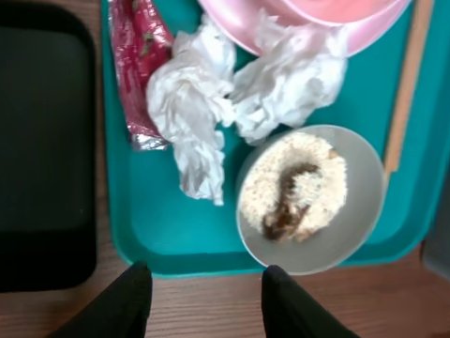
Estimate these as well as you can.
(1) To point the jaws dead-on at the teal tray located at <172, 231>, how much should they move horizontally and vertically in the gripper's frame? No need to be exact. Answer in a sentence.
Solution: The alignment correction needed for the teal tray located at <172, 231> in the tool frame is 30 millimeters to the left and 91 millimeters down.
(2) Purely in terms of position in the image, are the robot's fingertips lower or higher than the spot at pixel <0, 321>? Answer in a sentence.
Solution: The robot's fingertips are higher in the image.
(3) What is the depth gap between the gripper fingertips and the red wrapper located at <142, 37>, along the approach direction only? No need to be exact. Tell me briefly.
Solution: The red wrapper located at <142, 37>: 138 millimeters.
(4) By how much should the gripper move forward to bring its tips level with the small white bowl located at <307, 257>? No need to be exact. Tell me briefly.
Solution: Around 126 millimeters forward.
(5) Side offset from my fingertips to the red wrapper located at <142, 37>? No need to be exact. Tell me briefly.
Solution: Just about 41 millimeters to the left.
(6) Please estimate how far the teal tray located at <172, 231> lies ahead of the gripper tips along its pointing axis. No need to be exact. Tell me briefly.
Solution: Close to 141 millimeters.
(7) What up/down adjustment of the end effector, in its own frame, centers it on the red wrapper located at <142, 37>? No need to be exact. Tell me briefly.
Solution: Estimate: 63 millimeters up.
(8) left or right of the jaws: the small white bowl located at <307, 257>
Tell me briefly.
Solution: Right, I think.
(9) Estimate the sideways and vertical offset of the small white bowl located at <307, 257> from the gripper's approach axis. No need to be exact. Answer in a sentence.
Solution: It's 84 millimeters to the right and 106 millimeters down.
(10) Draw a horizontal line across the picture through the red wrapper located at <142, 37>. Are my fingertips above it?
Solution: No.
